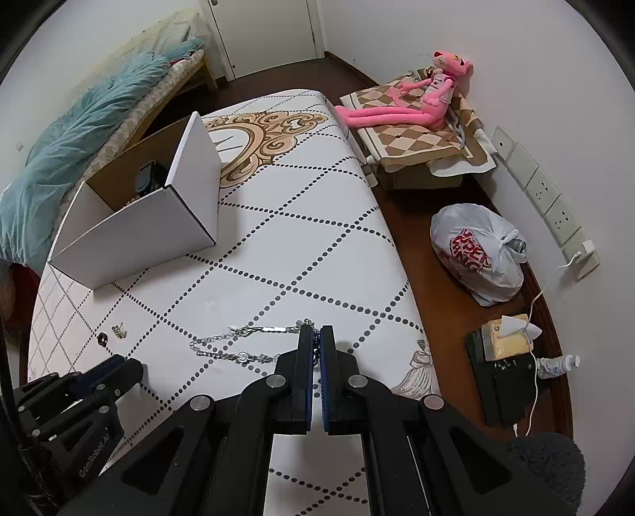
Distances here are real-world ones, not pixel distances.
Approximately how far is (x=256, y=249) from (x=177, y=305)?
0.077 meters

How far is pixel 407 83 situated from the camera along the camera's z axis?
59.6 centimetres

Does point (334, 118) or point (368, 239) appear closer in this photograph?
point (368, 239)

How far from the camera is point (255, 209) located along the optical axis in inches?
7.85

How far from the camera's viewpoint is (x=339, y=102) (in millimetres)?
1133

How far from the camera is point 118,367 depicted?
12.1 centimetres

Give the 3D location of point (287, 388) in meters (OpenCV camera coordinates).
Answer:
(-0.010, 0.041, 0.077)

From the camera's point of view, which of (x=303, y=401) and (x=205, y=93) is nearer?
(x=303, y=401)

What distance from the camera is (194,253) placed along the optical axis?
0.188m

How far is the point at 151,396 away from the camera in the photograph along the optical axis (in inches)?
5.33

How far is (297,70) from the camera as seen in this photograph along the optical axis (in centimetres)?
154.7

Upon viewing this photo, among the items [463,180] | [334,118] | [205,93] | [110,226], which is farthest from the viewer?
[205,93]

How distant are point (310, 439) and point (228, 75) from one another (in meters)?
2.575

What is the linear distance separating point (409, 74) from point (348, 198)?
0.882 meters

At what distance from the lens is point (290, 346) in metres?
0.144

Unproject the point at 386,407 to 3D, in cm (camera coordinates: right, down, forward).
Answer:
(2.2, 4.2, 6.5)

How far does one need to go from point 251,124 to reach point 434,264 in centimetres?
57.1
